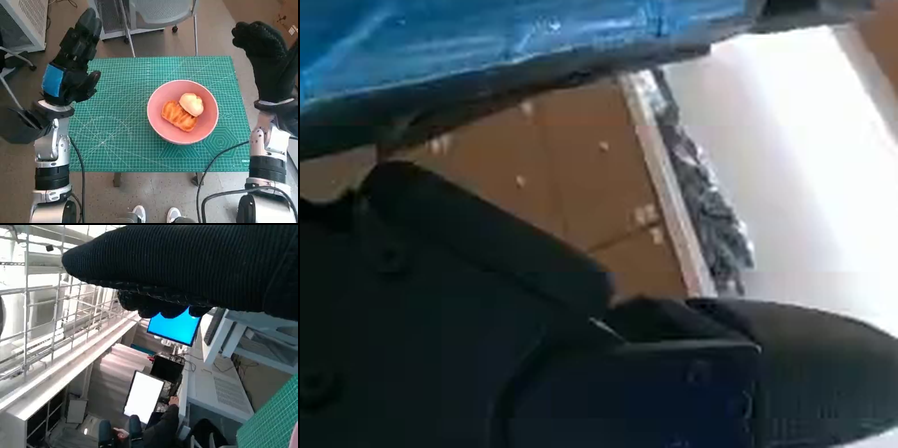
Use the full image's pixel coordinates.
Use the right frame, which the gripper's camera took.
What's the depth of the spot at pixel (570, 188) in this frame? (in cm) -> Estimated at 243.8 cm.
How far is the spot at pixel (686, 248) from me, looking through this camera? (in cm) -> 226.6 cm.
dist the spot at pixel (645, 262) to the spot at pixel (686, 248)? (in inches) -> Straight line: 4.6 in.
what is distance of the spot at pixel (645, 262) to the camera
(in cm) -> Looks like 222.5 cm.
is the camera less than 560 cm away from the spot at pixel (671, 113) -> yes
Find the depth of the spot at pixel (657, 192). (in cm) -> Approximately 234.8 cm.
